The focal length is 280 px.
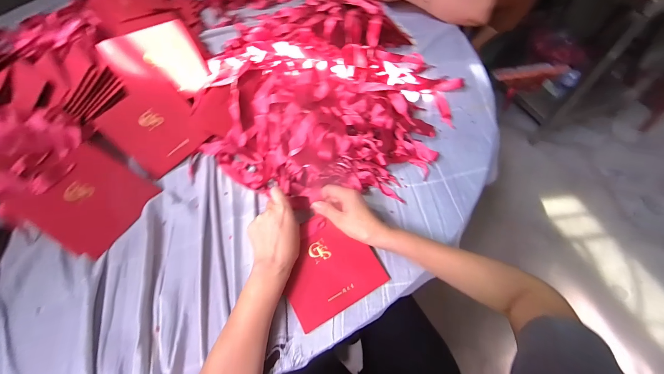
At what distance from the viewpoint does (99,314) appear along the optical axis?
38.4cm

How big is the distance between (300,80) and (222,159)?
0.677ft

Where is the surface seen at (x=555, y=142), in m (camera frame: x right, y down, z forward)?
(1.218, -0.245, 1.537)

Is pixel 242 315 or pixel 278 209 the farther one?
pixel 278 209

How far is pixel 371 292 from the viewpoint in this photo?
1.344 ft

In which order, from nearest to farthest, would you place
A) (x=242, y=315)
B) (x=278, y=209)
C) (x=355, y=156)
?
(x=242, y=315), (x=278, y=209), (x=355, y=156)

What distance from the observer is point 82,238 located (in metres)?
0.436

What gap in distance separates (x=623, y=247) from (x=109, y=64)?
2.012 m

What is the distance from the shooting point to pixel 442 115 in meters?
0.605

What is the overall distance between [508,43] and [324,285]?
2.236 m

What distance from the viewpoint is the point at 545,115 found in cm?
154.6

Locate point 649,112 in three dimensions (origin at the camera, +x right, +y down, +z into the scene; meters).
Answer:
(1.827, -0.427, 1.624)

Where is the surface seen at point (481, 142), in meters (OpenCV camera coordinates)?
(0.294, -0.087, 0.555)

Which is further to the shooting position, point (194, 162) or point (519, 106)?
point (519, 106)

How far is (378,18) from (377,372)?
35.73 inches

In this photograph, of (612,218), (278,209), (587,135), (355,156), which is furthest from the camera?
(587,135)

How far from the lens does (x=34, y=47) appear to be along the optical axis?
24.73 inches

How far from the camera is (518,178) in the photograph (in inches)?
57.97

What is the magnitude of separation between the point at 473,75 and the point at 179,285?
0.741 m

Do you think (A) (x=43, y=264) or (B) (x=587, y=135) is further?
(B) (x=587, y=135)

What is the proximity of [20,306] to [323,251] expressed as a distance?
0.428 m

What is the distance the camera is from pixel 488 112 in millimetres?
603

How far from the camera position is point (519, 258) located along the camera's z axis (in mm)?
1403
